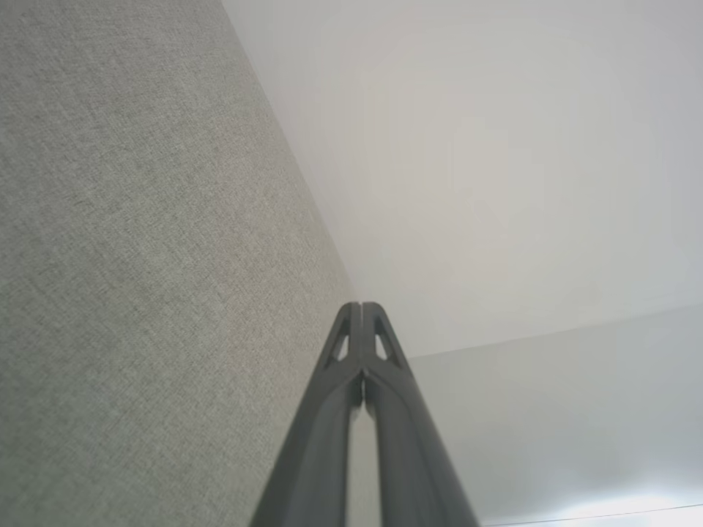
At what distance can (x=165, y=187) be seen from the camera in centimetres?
20.5

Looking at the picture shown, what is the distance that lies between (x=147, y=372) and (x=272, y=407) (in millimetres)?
94

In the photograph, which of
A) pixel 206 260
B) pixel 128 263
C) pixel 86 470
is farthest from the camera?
pixel 206 260

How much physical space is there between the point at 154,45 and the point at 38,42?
0.083m

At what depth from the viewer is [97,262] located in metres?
0.160

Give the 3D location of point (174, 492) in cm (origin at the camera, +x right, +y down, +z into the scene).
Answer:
(-8.2, 10.6, 16.9)

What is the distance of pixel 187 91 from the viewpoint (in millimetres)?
247

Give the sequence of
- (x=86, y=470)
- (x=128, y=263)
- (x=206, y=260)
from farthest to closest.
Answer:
(x=206, y=260), (x=128, y=263), (x=86, y=470)

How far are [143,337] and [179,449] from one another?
57 millimetres

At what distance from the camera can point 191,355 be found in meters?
0.192

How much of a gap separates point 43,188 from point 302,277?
0.201m

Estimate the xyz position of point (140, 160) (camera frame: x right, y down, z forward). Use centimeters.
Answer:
(-11.3, -5.6, 19.4)

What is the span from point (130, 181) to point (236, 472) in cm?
16.6

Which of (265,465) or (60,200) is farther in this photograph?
(265,465)

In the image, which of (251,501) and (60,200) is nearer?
(60,200)

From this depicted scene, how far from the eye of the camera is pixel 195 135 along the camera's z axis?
0.243 metres

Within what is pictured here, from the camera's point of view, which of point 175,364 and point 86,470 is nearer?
point 86,470

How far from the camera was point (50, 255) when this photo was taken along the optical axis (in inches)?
5.63

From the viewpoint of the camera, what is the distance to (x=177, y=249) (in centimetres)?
20.2

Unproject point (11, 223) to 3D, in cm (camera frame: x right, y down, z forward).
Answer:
(-12.7, -1.5, 13.4)

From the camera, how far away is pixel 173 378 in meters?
0.180

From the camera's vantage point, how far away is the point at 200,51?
278 mm

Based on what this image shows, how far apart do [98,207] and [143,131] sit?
2.34 inches
